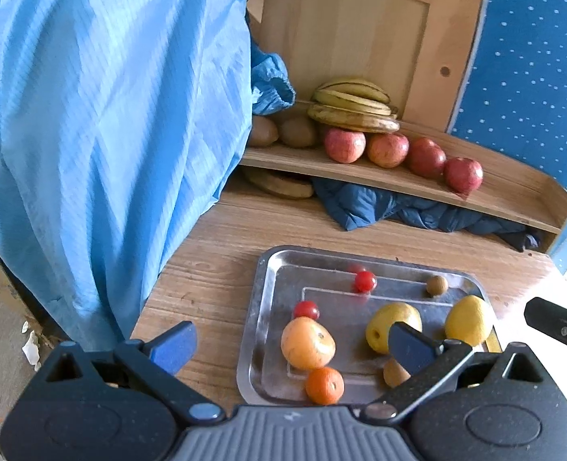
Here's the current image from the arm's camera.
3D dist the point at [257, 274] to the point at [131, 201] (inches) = 6
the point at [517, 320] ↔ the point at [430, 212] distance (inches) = 9
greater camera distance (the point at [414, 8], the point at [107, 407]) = point at [414, 8]
